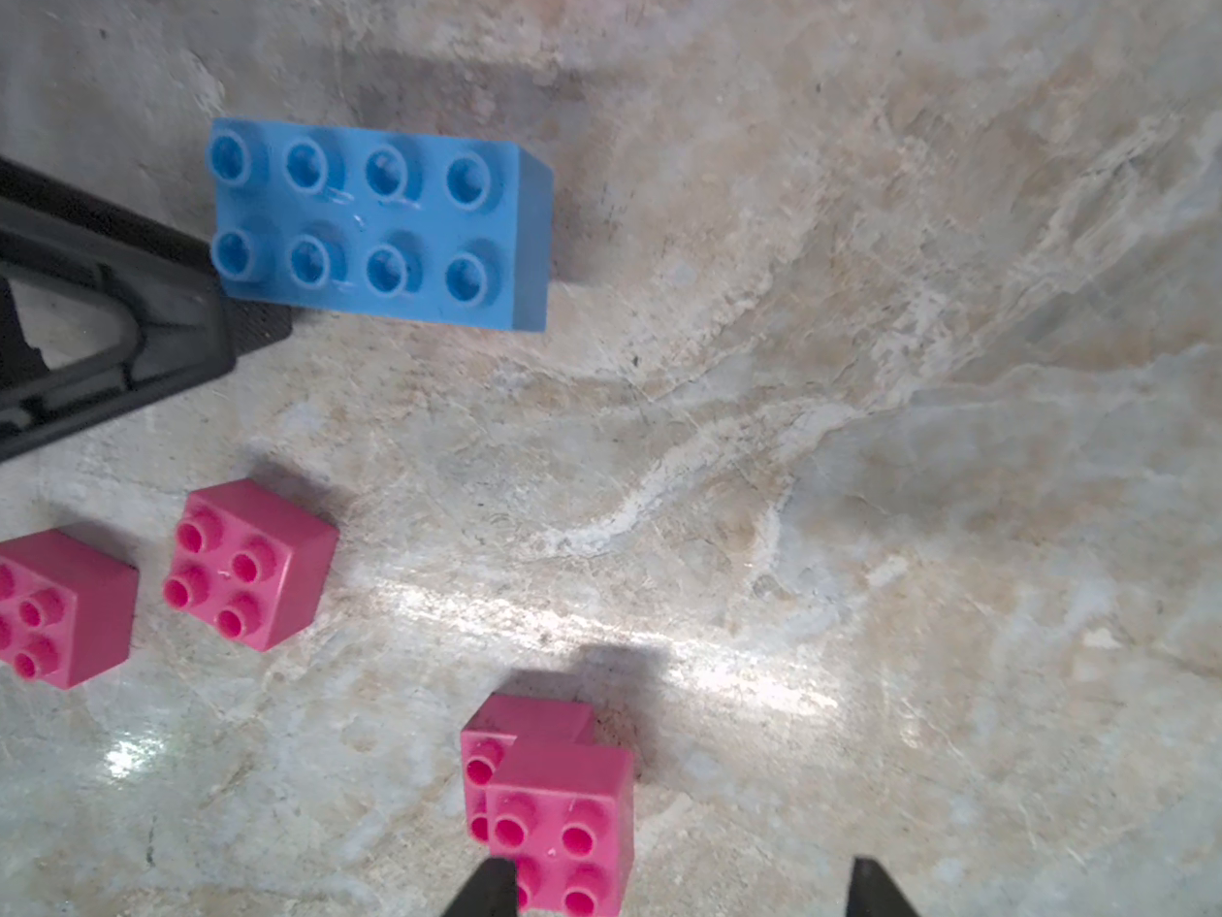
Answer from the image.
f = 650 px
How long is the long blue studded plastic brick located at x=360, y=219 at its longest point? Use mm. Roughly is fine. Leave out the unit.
67
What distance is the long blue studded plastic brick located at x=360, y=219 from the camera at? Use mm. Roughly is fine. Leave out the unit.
130
